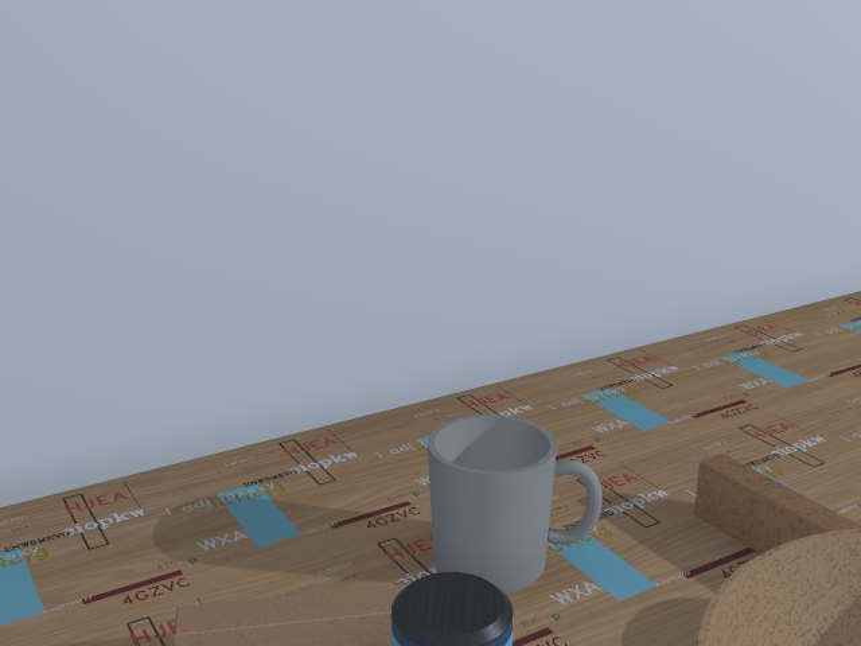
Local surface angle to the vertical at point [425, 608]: 90°
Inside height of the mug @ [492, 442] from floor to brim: 8.5 cm
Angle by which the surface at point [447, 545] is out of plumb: 3°
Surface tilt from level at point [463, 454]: 88°
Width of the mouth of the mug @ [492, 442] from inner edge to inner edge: 7.6 cm
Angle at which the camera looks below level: 21°
